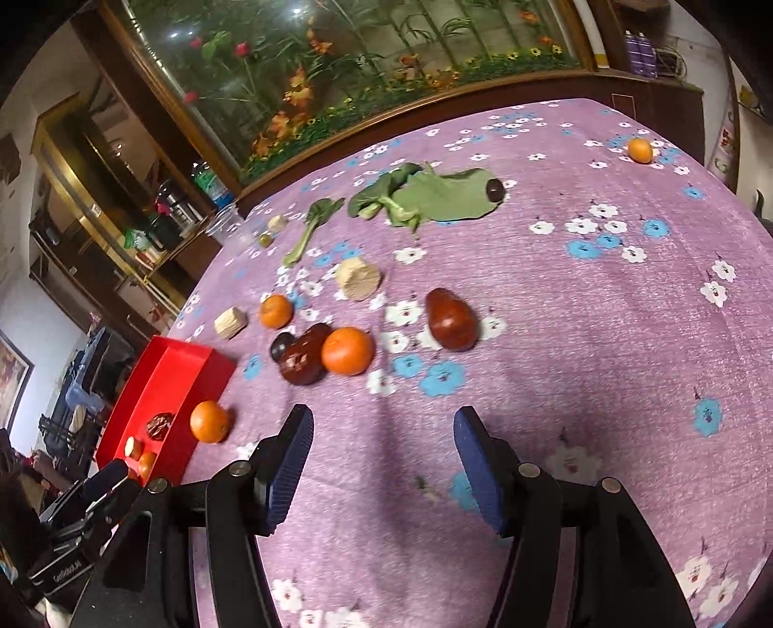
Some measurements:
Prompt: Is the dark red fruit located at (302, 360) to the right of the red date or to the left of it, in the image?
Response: left

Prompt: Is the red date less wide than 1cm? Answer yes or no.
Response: no

